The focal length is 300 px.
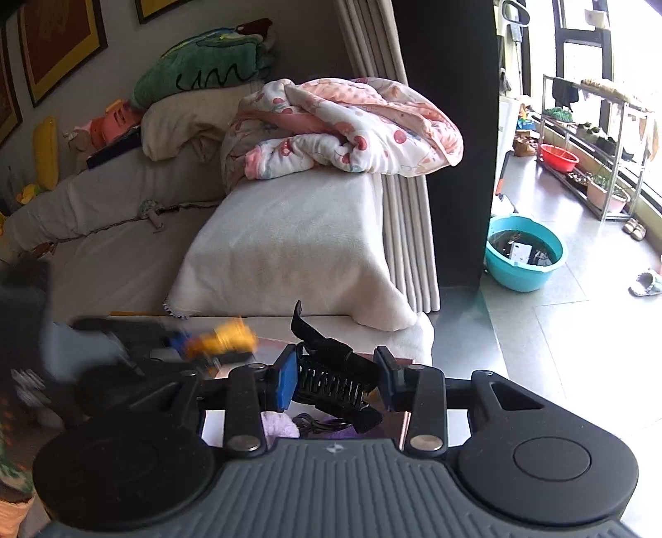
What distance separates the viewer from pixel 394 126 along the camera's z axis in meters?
0.43

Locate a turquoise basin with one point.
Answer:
[523,256]

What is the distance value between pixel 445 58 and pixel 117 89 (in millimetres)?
1248

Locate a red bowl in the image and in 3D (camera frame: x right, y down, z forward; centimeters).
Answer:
[557, 156], at (160.8, -88.2, 167.2)

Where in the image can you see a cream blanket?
(289, 248)

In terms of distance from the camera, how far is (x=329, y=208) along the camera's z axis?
372 mm

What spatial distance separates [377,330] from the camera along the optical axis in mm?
377

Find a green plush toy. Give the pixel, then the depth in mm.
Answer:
[203, 70], 675 mm

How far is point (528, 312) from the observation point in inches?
38.05

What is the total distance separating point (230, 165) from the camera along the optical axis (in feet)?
1.98

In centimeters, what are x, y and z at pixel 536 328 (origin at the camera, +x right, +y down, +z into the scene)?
(70.8, 17.6, 91.1)

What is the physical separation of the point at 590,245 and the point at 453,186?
1018 millimetres

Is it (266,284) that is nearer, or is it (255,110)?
(266,284)

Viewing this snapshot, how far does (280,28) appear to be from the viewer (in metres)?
0.76

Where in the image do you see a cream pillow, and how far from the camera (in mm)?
(186, 120), 739 mm

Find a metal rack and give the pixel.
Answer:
(595, 153)

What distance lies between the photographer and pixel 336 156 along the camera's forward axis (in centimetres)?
41.8

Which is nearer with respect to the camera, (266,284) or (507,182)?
(266,284)

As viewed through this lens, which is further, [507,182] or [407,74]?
[507,182]

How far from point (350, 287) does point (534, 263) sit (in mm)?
1053

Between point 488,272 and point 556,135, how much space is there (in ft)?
6.52

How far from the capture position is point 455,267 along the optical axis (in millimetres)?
1036

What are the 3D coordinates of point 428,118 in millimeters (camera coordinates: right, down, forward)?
(177, -307, 516)
